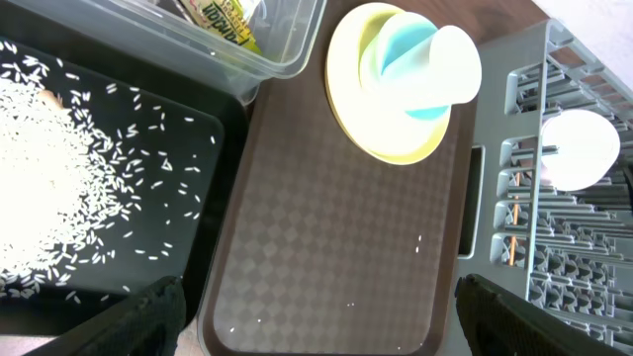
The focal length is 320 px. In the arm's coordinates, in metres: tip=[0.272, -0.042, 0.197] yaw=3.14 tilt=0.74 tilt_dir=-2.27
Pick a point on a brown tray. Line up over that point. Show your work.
Brown tray: at (323, 286)
Spot straight below the gripper: (195, 236)
Error right in the image ≈ 0.127 m
Error up in the image ≈ -0.055 m
Image right, in the arm's axes = (cos(yaw), sin(yaw)) = (cos(3.14), sin(3.14)) = (-1.000, 0.002)
Image up, in the arm's axes = (-sin(yaw), cos(yaw)) = (-0.002, -1.000)
Move = error right × image right + error up × image up = 0.127 × (-1.000, 0.002) + (-0.055) × (-0.002, -1.000) = (-0.127, 0.055) m
Target = tip + move = (0.272, -0.042) + (-0.127, 0.055) = (0.145, 0.013) m
Length of the move = √((-0.127)² + 0.055²) = 0.138 m
Already lined up (within 0.02 m)? 0.138 ≥ 0.02, so no
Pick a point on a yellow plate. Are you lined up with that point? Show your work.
Yellow plate: at (383, 136)
Spot straight below the gripper: (195, 236)
Error right in the image ≈ 0.200 m
Error up in the image ≈ 0.107 m
Image right, in the arm's axes = (cos(yaw), sin(yaw)) = (cos(3.14), sin(3.14)) = (-1.000, 0.002)
Image up, in the arm's axes = (-sin(yaw), cos(yaw)) = (-0.002, -1.000)
Move = error right × image right + error up × image up = 0.200 × (-1.000, 0.002) + 0.107 × (-0.002, -1.000) = (-0.200, -0.107) m
Target = tip + move = (0.272, -0.042) + (-0.200, -0.107) = (0.072, -0.149) m
Length of the move = √((-0.200)² + (-0.107)²) = 0.227 m
Lined up (within 0.02 m)? 0.227 ≥ 0.02, so no
